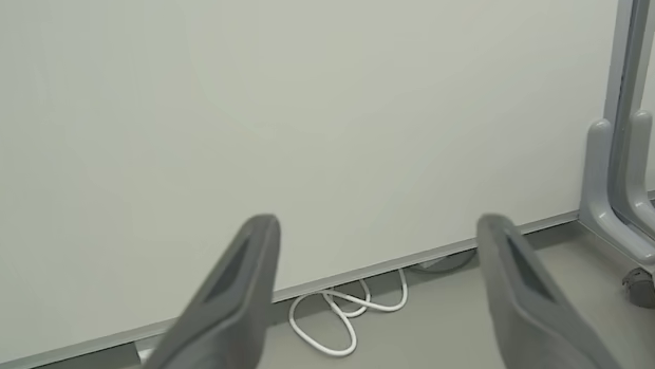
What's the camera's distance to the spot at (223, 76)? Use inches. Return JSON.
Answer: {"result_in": 24.9}
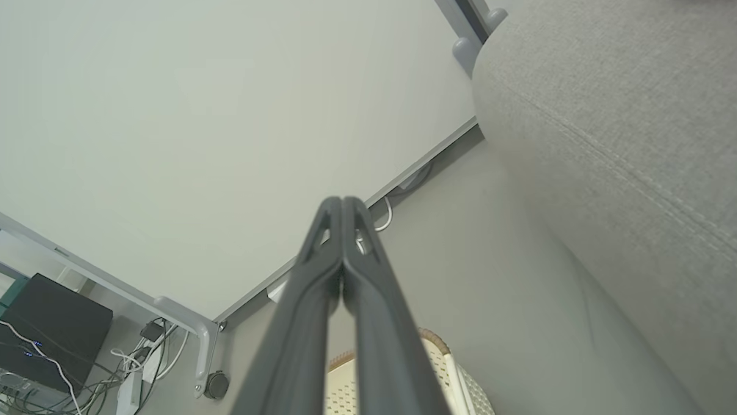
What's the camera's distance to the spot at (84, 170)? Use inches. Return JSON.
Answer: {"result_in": 27.5}
